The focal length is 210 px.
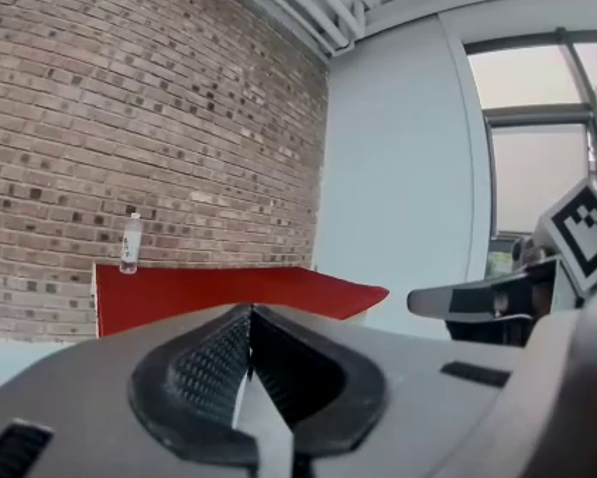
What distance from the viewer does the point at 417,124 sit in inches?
49.73

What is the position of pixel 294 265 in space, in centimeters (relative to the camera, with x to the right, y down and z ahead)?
(-2.8, 19.5, 157.8)

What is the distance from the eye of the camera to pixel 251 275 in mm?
1064

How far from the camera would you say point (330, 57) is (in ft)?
5.429

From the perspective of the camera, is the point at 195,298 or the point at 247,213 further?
the point at 247,213

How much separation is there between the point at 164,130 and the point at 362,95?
4.987ft

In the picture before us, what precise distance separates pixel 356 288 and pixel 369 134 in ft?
3.566

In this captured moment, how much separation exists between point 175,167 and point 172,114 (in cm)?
24.8

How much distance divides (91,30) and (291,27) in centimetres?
146.4

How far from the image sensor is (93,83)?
43.2cm

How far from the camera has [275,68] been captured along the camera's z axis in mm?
1162

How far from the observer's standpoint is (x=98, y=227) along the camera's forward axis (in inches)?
23.19

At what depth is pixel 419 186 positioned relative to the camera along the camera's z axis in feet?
4.188

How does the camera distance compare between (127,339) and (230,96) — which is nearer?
(127,339)

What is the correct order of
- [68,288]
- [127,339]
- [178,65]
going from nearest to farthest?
[127,339] < [68,288] < [178,65]

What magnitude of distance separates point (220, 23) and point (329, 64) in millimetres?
1240

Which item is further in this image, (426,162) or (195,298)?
(426,162)

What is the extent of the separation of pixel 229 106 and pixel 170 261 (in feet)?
2.830

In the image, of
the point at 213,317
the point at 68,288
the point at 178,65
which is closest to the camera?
the point at 213,317

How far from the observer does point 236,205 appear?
3.600 feet

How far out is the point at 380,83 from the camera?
4.566 ft

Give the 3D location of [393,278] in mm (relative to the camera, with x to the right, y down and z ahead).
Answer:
(596, 256, 1363)

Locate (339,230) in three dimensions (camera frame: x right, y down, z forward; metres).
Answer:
(0.302, -0.059, 1.608)
